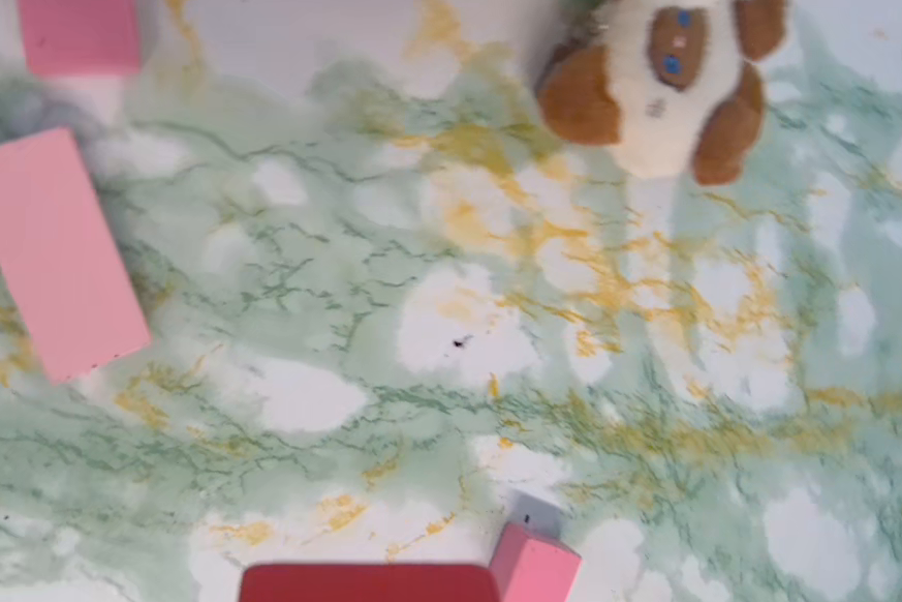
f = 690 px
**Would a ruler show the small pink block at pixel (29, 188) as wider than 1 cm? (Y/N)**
Y.

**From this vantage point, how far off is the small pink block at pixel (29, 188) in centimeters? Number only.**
18.0

